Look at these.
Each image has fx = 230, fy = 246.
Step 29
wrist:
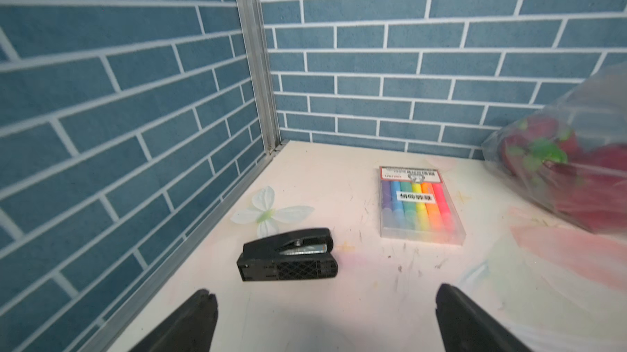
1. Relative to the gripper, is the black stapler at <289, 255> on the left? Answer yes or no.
yes
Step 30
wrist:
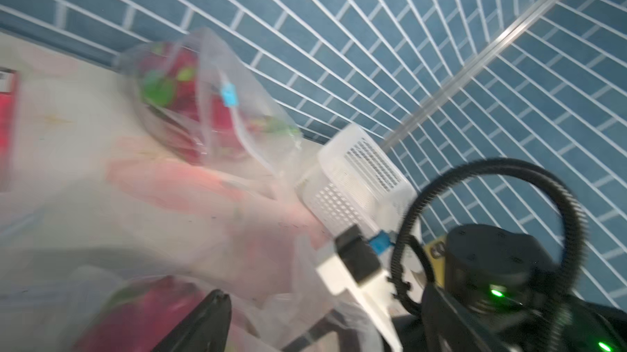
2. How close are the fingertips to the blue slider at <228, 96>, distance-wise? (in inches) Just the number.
9.3
